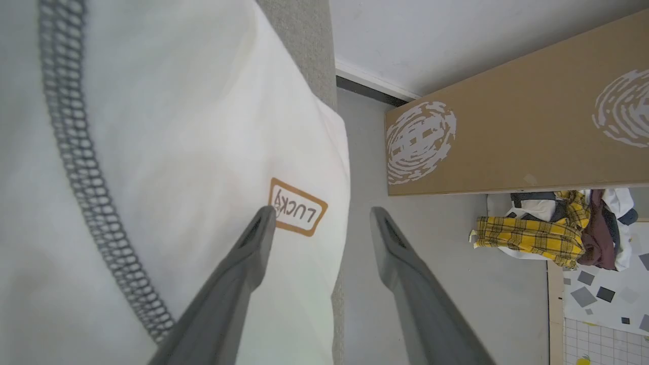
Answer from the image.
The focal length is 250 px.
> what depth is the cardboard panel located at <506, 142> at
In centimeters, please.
Around 47.2 cm.
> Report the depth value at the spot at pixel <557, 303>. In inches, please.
I'd estimate 48.9 in.
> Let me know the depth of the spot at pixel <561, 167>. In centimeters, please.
That's 40.4 cm.
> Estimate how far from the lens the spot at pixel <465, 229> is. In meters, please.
Around 0.904 m.
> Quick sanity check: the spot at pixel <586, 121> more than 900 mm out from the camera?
No
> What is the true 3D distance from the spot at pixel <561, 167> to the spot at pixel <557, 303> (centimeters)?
It's about 134.8 cm.
